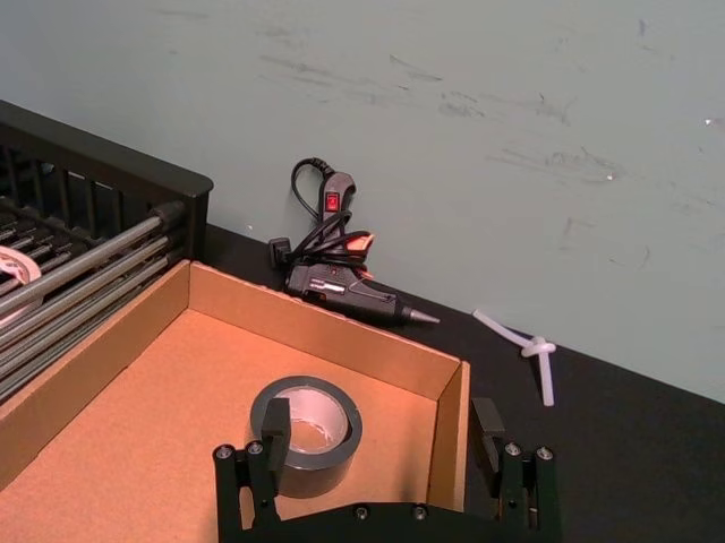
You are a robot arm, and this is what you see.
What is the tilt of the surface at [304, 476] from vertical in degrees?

1

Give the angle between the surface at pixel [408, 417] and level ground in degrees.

1

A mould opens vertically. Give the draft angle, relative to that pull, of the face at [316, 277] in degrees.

45

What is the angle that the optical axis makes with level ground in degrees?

33

